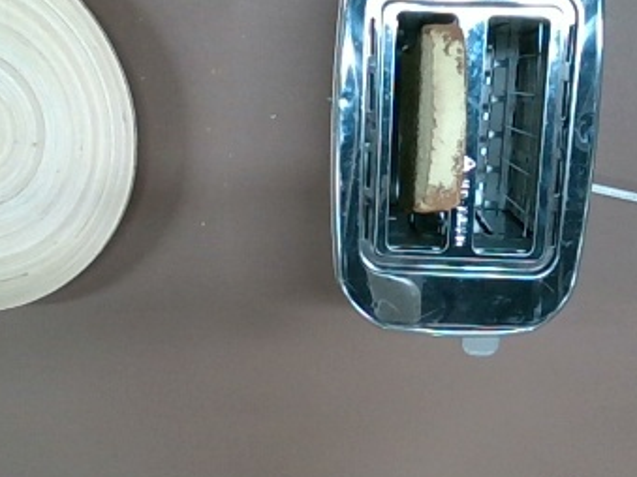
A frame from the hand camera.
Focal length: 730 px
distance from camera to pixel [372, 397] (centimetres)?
64.9 centimeters

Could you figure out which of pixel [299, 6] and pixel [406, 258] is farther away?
pixel [299, 6]

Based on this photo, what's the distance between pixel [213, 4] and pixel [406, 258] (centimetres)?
28.8 centimeters

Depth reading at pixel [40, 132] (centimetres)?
61.2 centimeters

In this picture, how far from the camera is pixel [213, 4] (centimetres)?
59.2 centimeters

